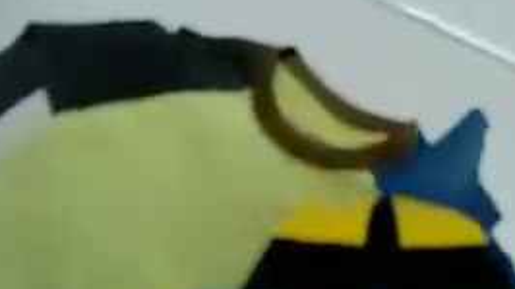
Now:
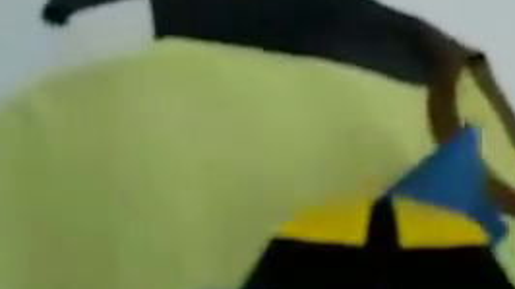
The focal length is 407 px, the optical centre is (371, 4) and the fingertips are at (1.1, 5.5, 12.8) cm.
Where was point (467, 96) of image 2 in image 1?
[284, 85]
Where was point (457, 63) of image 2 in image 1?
[272, 61]
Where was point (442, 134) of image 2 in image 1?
[267, 121]
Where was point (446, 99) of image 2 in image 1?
[266, 93]
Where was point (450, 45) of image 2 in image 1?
[262, 50]
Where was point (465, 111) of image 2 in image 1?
[284, 97]
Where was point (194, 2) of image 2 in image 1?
[76, 83]
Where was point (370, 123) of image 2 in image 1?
[212, 129]
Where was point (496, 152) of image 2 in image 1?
[316, 122]
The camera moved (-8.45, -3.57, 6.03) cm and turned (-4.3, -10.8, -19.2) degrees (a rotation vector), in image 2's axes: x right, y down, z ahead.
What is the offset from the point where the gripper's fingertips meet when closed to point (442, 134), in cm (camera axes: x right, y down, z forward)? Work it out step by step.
In image 1: (267, 121)
Lens distortion: too large to triangulate
Depth by eye ≈ 23.5 cm
Right of the camera ≈ 4.3 cm
Down from the camera ≈ 7.9 cm
Offset = (right, down, depth) − fingertips = (4.3, 7.9, 23.5) − (1.1, 5.5, 12.8) = (3.2, 2.4, 10.7) cm
Between the fingers? no
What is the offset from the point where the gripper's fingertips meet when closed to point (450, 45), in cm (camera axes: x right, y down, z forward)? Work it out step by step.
In image 1: (262, 50)
Lens distortion: small
Corrected for the turn = (262, 50) rotated by (4.3, 10.8, 19.2) degrees = (336, -6)
Parallax in x = 336 − 450 = -114 px
Pixels from centre = 336 − 371 = -35 px
Depth = (focal length × move right − pixels from centre × move ahead) / parallax = (407 × (-8.45) − (-35) × 6.03) / (-114) = (-3439.15 − (-211.05)) / (-114) = -3228.1 / (-114) = 28.3 cm
Right of the camera = (x − centre x) × depth / focal length = (450 − 371) × 28.3 / 407 = 5.5 cm
Down from the camera = (y − centre y) × depth / focal length = (45 − 4) × 28.3 / 407 = 2.9 cm
Offset = (right, down, depth) − fingertips = (5.5, 2.9, 28.3) − (1.1, 5.5, 12.8) = (4.4, -2.6, 15.5) cm
Between the fingers? no
